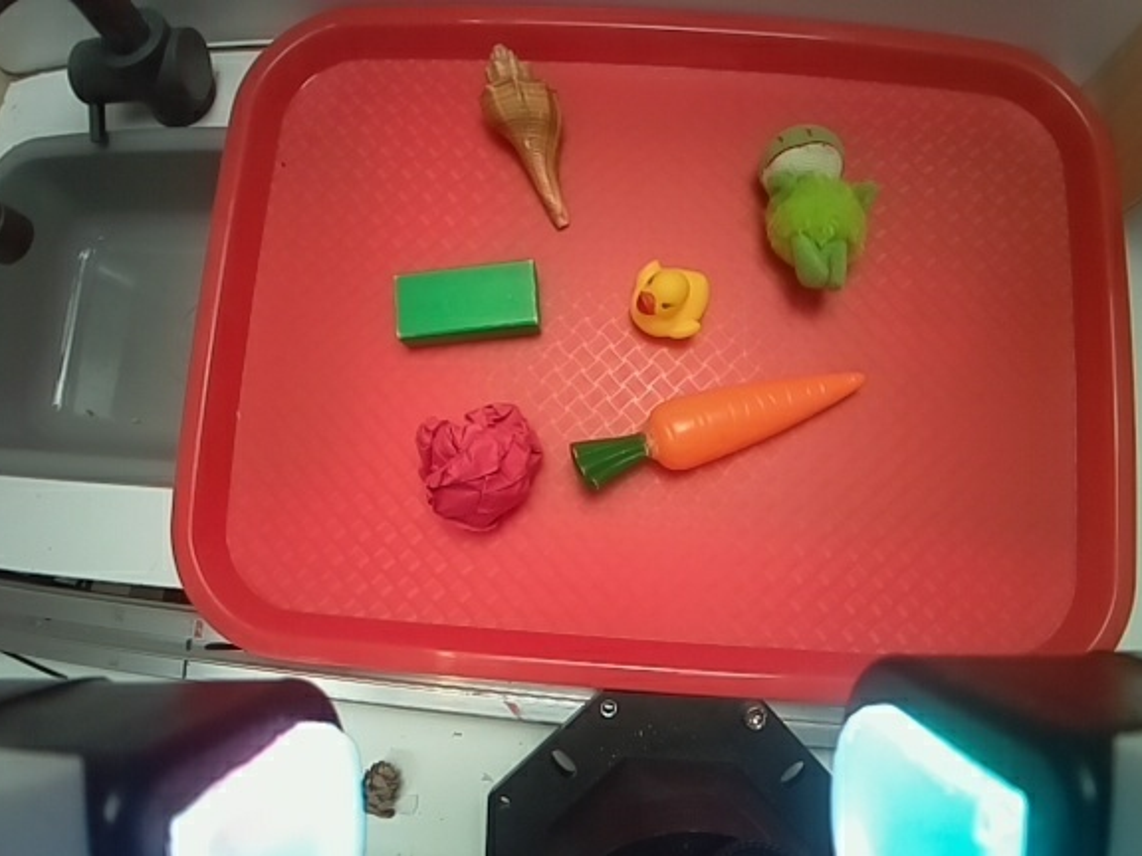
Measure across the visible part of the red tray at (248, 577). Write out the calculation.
Real size ≈ 40.9 cm
Edges: (200, 322), (1125, 382)
Size in pixels = sqrt((1125 - 200)^2 + (382 - 322)^2) = 927 px
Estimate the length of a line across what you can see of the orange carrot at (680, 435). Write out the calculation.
Real size ≈ 12.4 cm
Edges: (573, 462), (856, 391)
Size in pixels = sqrt((856 - 573)^2 + (462 - 391)^2) = 292 px
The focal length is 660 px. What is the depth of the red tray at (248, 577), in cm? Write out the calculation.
Depth = focal length * real size / size in pixels = 660 * 40.9 / 927 = 29.1 cm
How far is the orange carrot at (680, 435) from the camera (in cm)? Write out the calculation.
Depth = focal length * real size / size in pixels = 660 * 12.4 / 292 = 28.0 cm
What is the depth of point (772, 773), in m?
0.259
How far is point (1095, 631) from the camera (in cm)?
25.9
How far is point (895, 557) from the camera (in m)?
0.274
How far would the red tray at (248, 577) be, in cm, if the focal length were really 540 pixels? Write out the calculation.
Depth = focal length * real size / size in pixels = 540 * 40.9 / 927 = 23.8 cm
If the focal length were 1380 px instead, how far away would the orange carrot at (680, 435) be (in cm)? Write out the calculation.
Depth = focal length * real size / size in pixels = 1380 * 12.4 / 292 = 58.6 cm
